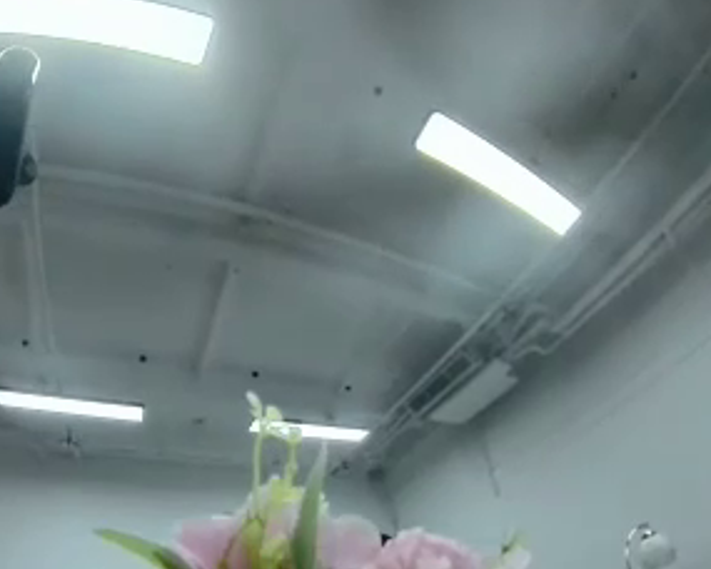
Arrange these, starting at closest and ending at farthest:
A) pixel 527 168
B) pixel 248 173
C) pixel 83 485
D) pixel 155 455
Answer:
pixel 527 168, pixel 248 173, pixel 83 485, pixel 155 455

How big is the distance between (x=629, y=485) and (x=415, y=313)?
7.797ft

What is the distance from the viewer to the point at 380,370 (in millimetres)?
4011

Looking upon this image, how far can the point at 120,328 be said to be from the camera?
2.981m

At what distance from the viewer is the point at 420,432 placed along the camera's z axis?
14.954 feet

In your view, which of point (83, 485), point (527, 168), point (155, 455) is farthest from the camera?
point (155, 455)

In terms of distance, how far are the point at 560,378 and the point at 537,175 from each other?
6.965 feet

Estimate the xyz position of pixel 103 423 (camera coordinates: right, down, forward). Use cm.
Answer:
(-282.6, 140.2, 344.2)

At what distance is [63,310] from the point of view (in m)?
2.713

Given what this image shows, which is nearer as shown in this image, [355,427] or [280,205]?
[280,205]

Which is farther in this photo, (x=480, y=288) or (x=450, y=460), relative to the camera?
(x=450, y=460)

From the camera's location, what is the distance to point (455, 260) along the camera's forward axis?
3.463 meters

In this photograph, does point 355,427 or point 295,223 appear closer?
point 295,223

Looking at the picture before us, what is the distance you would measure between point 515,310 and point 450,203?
40.26 inches

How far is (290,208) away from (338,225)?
39.6 cm

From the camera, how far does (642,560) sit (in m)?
0.877

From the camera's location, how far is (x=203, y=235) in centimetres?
256.7

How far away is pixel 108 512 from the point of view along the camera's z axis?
2996 millimetres

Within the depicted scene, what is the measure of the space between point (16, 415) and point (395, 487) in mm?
4917

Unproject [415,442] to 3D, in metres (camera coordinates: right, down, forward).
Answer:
(0.838, 2.047, 4.668)

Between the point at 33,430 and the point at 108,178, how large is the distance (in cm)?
324.6

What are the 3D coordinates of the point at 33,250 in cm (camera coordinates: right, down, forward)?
(-226.3, -39.8, 223.2)

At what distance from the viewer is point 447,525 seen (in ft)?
12.139
